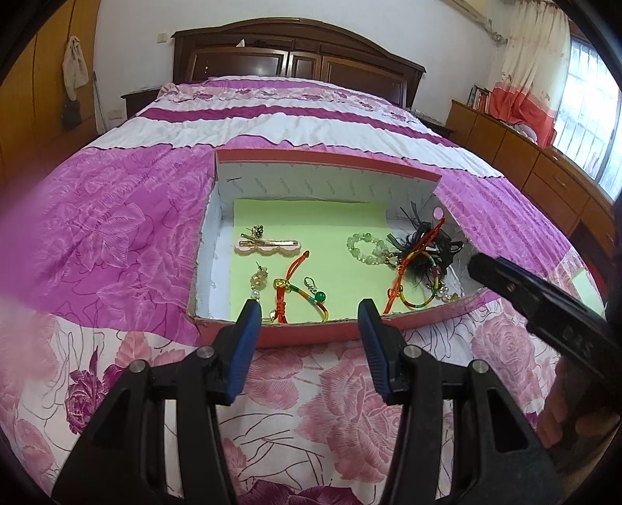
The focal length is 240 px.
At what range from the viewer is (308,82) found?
4.026ft

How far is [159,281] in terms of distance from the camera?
0.611 ft

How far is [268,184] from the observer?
25.0 cm

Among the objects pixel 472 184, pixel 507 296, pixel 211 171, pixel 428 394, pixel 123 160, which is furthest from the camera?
pixel 472 184

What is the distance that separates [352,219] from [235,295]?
0.551 feet

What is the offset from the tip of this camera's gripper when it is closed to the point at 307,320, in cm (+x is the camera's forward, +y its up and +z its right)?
(6.1, -2.4, 0.1)

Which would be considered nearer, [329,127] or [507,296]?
[507,296]

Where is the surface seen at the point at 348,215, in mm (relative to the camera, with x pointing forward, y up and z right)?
(289, 41, 51)

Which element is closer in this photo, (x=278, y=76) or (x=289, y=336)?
(x=289, y=336)

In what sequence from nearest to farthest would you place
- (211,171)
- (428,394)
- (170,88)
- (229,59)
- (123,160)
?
(428,394) → (211,171) → (123,160) → (170,88) → (229,59)

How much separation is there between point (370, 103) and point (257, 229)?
133.4cm

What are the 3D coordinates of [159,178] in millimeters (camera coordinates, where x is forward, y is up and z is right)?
(292, 104, -217)

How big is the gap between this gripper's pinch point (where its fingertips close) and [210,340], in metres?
0.076

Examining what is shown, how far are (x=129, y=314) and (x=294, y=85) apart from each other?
1.435 m

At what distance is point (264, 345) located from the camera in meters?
0.162

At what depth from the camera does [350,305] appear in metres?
0.209

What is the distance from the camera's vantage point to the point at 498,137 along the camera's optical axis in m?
1.295

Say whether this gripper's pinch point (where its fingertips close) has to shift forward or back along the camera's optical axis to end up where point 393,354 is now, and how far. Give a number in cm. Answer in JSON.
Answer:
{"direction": "back", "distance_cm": 5.5}

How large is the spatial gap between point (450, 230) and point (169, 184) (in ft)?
1.221

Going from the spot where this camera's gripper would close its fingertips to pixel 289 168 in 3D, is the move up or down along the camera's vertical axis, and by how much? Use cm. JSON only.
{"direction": "up", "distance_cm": 11.8}

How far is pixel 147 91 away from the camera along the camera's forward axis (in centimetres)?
109.9

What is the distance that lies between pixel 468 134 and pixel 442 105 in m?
0.426

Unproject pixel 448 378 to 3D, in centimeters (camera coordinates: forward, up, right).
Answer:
(6.2, -4.5, 4.8)

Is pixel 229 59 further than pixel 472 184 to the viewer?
Yes

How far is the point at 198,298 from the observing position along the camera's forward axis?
0.148 m

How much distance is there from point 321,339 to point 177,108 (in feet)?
3.282

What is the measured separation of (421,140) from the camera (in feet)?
2.583
